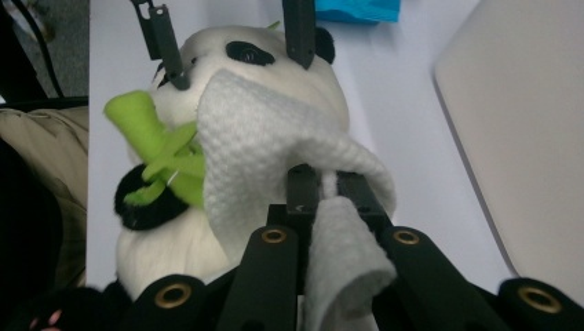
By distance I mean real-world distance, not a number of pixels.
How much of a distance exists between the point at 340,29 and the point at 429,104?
0.401 ft

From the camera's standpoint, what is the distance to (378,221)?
0.078 meters

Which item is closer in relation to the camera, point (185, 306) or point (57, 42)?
point (185, 306)

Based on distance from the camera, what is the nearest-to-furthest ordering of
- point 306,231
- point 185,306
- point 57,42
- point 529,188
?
point 185,306 < point 306,231 < point 529,188 < point 57,42

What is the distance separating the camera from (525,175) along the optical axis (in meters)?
0.220

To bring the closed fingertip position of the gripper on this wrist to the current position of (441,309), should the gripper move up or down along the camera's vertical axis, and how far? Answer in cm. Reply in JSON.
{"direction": "down", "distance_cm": 1.8}

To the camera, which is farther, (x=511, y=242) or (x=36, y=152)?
(x=36, y=152)

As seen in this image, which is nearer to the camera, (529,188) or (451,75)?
(529,188)

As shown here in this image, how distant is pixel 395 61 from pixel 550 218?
19.7 cm

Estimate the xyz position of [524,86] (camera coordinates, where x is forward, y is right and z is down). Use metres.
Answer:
(0.211, 0.165, -0.056)

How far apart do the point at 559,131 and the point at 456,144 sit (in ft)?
0.320

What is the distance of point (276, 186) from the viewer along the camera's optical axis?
105 millimetres

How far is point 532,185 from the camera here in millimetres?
216

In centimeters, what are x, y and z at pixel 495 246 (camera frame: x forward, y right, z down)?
(25.4, 17.3, 6.9)

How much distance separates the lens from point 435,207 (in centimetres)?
25.9

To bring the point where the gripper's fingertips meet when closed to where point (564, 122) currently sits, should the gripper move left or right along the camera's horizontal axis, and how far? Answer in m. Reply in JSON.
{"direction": "right", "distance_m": 0.164}

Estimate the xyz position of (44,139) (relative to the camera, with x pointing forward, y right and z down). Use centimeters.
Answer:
(32.3, -26.9, -2.8)

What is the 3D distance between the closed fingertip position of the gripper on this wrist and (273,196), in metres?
0.017

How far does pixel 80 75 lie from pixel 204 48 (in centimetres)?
109.8

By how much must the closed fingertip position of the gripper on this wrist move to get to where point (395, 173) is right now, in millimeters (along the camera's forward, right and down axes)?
(155, 84, 0)

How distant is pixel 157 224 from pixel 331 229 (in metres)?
0.094

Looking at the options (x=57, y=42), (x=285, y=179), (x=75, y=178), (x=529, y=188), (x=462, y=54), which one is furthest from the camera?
(x=57, y=42)

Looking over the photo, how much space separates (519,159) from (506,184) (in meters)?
0.024

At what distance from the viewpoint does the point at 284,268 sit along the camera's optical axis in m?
0.061

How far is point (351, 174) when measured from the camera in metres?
0.104

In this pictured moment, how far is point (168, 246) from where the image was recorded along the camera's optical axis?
131 millimetres

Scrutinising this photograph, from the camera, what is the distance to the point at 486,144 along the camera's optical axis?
9.87 inches
